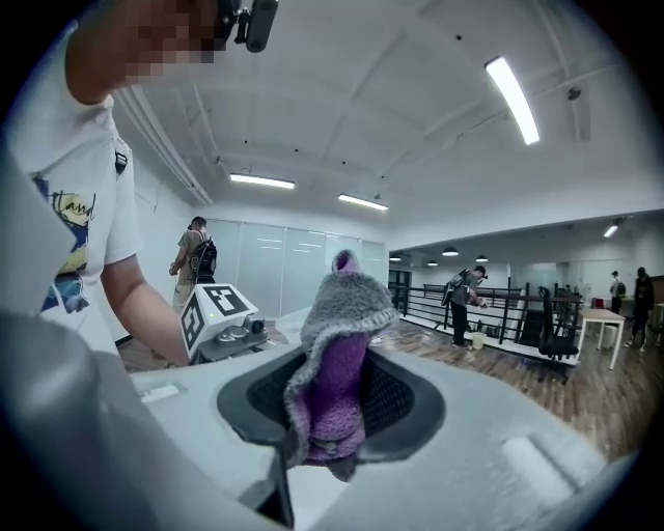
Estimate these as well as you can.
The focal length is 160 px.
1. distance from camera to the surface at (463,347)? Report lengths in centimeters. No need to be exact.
Close to 209 cm.
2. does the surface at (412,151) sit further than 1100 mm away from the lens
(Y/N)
Y
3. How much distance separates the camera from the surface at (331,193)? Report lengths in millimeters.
Roughly 3908 mm.
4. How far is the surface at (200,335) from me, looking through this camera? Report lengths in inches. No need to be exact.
Roughly 5 in.
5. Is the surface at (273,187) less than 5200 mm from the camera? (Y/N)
Y
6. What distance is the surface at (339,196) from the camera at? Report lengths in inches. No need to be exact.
Maybe 110 in.
